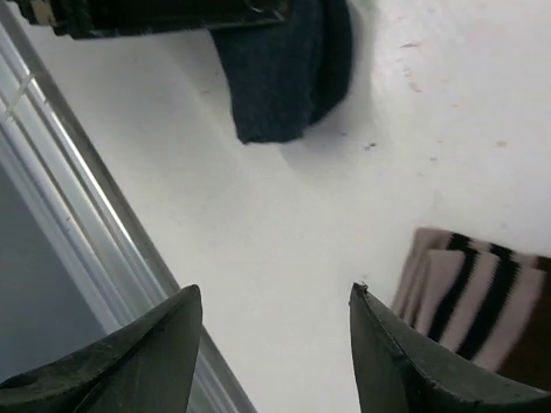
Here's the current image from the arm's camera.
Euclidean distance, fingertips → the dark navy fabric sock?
About 4.2 in.
